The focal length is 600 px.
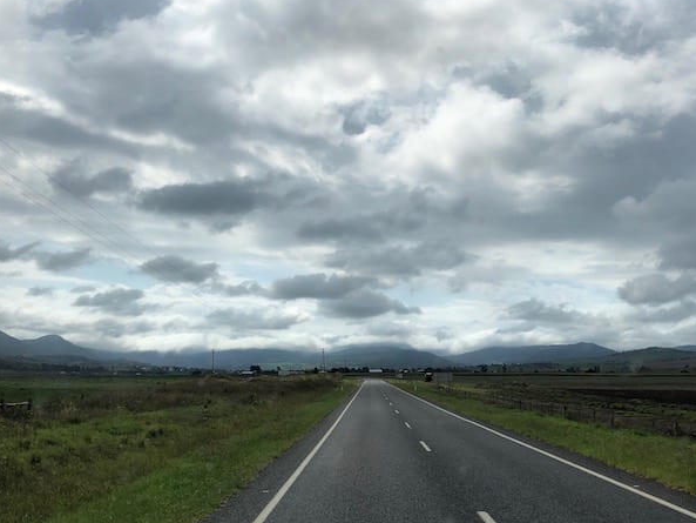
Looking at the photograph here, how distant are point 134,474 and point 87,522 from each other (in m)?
6.18

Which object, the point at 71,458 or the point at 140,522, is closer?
the point at 140,522

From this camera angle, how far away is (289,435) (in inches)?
912

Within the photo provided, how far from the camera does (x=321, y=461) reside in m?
16.0

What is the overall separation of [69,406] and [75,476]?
26008mm

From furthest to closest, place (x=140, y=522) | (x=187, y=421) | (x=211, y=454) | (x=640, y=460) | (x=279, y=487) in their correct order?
(x=187, y=421)
(x=211, y=454)
(x=640, y=460)
(x=279, y=487)
(x=140, y=522)

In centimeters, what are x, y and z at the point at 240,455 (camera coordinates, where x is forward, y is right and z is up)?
(1707, -309, -556)

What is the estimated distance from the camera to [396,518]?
29.9 feet

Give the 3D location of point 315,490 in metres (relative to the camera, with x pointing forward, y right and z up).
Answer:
(11.70, -0.65, -4.51)

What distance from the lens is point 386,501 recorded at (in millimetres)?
10498

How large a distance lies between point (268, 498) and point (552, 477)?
6.11 m

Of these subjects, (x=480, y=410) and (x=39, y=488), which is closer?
(x=39, y=488)

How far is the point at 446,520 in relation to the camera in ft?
29.3

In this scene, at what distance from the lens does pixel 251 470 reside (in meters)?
14.4

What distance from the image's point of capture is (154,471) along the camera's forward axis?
1494 centimetres

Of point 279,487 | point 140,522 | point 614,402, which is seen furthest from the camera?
point 614,402

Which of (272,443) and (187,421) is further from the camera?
(187,421)

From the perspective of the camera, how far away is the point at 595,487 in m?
11.6

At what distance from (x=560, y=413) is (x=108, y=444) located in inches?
984

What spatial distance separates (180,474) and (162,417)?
23.4m

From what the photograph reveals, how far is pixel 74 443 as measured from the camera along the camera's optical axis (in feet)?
74.3

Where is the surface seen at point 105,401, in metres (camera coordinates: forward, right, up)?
(45.66, -18.53, -10.71)

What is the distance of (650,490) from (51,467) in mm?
16120
